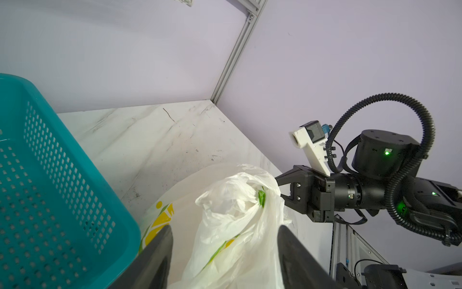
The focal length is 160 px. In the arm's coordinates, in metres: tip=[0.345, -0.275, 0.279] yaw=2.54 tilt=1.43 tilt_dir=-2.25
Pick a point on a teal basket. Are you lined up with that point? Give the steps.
Teal basket: pixel (69, 230)
Spot straight below the gripper: below the image
Offset right in the image ≈ -0.147 m
Offset up in the image ≈ 0.086 m
Image right, in the arm's axes = (cos(yaw), sin(yaw)) = (cos(2.54), sin(2.54)) = (-0.824, 0.566)
Image up, in the arm's axes = (-sin(yaw), cos(yaw)) = (-0.566, -0.824)
Move = offset right × image right + offset up × image up = -0.147 × (-0.824, 0.566) + 0.086 × (-0.566, -0.824) = (0.072, -0.154) m
New position = tip + move = (0.345, -0.275) + (0.072, -0.154) = (0.417, -0.429) m
Length of the move = √(0.072² + (-0.154)²) = 0.170 m
Lined up (within 0.02 m)? 0.170 ≥ 0.02, so no
